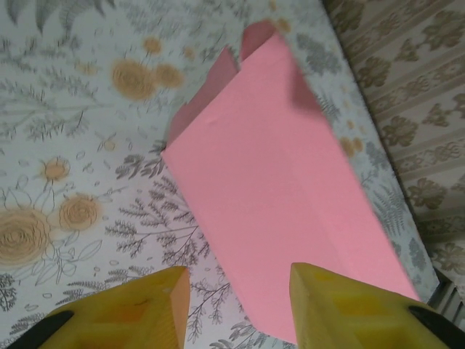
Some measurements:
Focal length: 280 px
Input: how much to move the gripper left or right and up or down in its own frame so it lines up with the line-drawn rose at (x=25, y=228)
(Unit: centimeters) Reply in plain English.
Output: In the gripper frame, pointing the fingers straight at the line-drawn rose at (x=25, y=228) calls for a shift of 15.3 cm left and 5.0 cm down.
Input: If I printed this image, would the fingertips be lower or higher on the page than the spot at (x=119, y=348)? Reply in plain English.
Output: In the image, the fingertips appear higher than the spot at (x=119, y=348).
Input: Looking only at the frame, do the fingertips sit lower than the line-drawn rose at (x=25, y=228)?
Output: Yes.
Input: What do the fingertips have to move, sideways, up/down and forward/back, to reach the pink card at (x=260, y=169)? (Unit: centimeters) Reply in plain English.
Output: I can touch the pink card at (x=260, y=169) with my fingertips by moving 1.3 cm right, 0.0 cm up and 8.6 cm forward.
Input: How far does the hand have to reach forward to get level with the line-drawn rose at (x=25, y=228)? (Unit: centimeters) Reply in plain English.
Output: In the gripper's forward direction, the gap from the tips to the line-drawn rose at (x=25, y=228) measures 9.4 cm.
